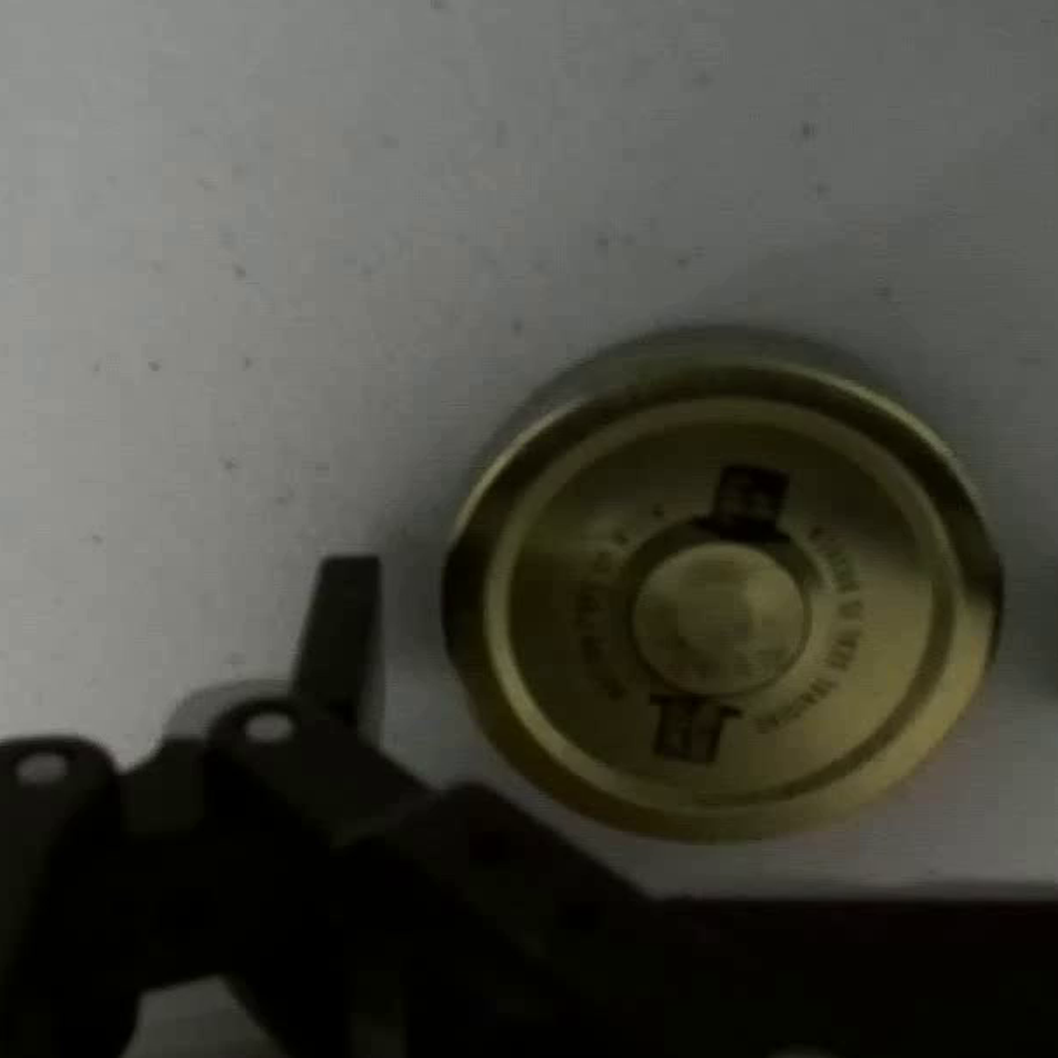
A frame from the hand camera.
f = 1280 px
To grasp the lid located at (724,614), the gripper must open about 6.5 cm.
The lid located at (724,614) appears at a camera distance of 15.5 cm.
